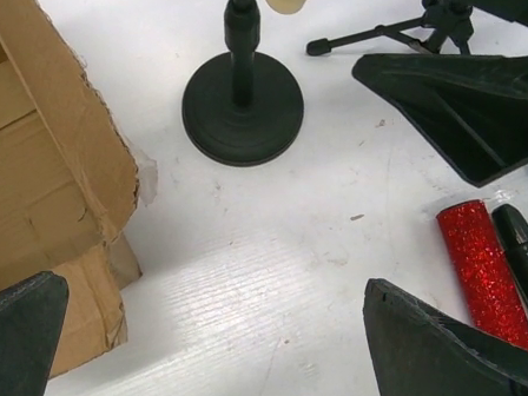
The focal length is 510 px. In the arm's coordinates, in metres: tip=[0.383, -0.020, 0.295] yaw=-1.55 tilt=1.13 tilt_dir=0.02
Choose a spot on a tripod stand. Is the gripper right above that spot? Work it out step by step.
Tripod stand: pixel (446, 17)
Going straight down, the gripper lands at: (224, 333)
Gap right in the image ≈ 0.180 m
Gap up in the image ≈ 0.251 m
Image right, in the arm's axes = (cos(yaw), sin(yaw)) = (cos(-1.55), sin(-1.55)) = (0.021, -1.000)
Image up, in the arm's axes = (-sin(yaw), cos(yaw)) = (1.000, 0.021)
Move = gap right · image right + gap up · image up = 0.180 · (0.021, -1.000) + 0.251 · (1.000, 0.021) = (0.255, -0.175) m
Target = tip + move = (0.383, -0.020) + (0.255, -0.175) = (0.638, -0.195) m
Length of the move = √(0.255² + (-0.175)²) = 0.309 m
Lined up (within 0.02 m)? 0.309 ≥ 0.02, so no
